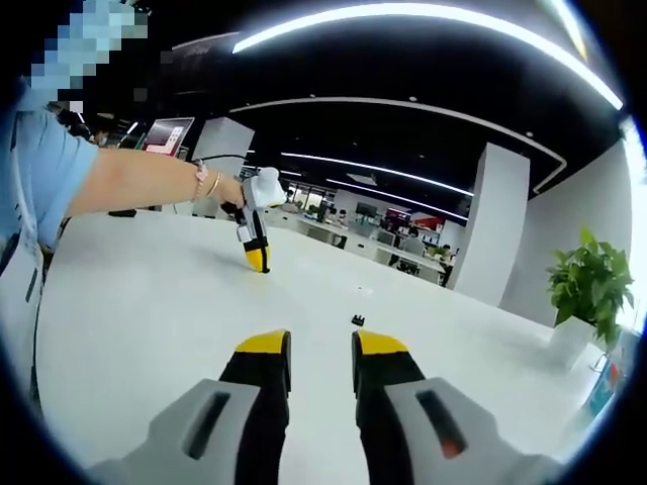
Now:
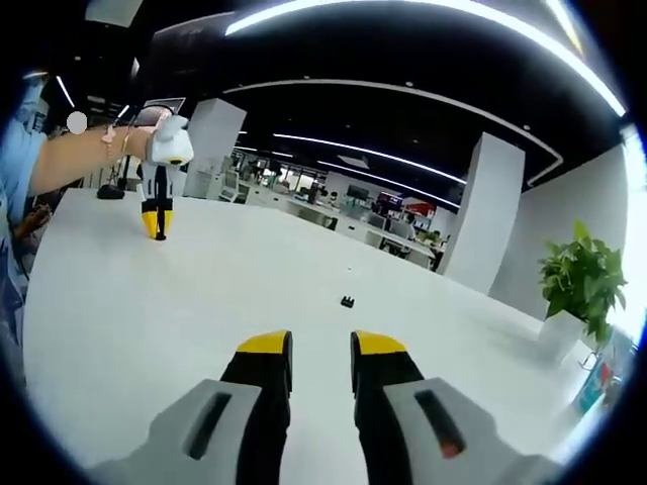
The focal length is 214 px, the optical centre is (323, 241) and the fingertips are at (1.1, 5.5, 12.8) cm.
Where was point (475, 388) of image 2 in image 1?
[483, 397]
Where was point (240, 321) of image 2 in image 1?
[246, 331]
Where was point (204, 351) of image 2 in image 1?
[211, 361]
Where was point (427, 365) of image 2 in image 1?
[431, 370]
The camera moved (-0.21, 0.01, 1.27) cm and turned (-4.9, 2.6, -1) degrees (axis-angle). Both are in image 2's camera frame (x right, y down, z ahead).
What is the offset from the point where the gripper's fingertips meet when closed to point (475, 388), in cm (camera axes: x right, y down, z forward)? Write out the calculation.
Match in image 1: (483, 397)
Lens distortion: too large to triangulate
Estimated depth ~ 16.9 cm
Right of the camera ~ 19.5 cm
Down from the camera ~ 18.9 cm
From the fingertips = (right, down, depth) - fingertips = (19.5, 18.9, 16.9) - (1.1, 5.5, 12.8) = (18.4, 13.4, 4.1) cm
Would the fingertips close on that exact spot? no
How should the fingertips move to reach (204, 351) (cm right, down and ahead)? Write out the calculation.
Match in image 1: (211, 361)
Lens distortion: too large to triangulate
Estimated depth ~ 14.3 cm
Right of the camera ~ -10.1 cm
Down from the camera ~ 9.4 cm
From the fingertips = (right, down, depth) - fingertips = (-10.1, 9.4, 14.3) - (1.1, 5.5, 12.8) = (-11.2, 3.9, 1.5) cm
Would the fingertips close on that exact spot? no
